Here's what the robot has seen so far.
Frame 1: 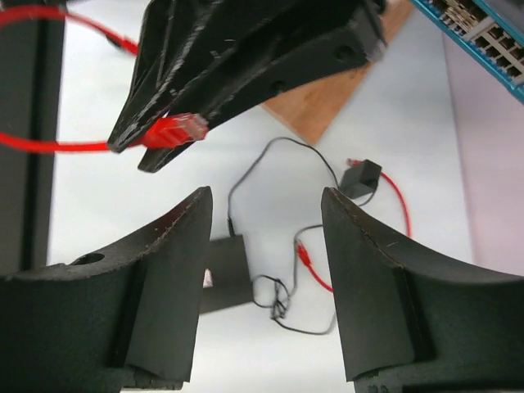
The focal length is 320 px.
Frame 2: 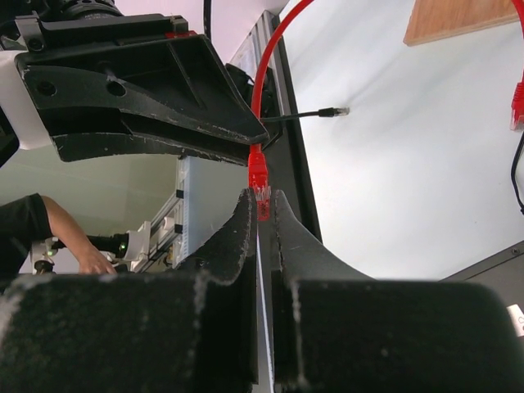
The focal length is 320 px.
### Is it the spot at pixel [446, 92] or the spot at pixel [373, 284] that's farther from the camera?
The spot at pixel [446, 92]

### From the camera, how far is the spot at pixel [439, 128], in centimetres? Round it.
About 39cm

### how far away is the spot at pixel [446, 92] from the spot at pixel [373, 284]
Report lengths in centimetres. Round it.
About 43cm

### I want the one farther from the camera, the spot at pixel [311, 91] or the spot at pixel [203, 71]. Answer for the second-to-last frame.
The spot at pixel [311, 91]

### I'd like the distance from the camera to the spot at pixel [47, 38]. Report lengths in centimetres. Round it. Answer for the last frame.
About 19cm

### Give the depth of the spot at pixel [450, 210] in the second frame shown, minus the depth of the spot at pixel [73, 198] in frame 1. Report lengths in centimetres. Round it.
-12cm

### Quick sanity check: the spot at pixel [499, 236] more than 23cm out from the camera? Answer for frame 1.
Yep

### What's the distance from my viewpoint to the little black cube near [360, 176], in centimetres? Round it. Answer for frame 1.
About 54cm

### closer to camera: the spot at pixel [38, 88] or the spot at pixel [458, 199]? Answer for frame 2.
The spot at pixel [38, 88]

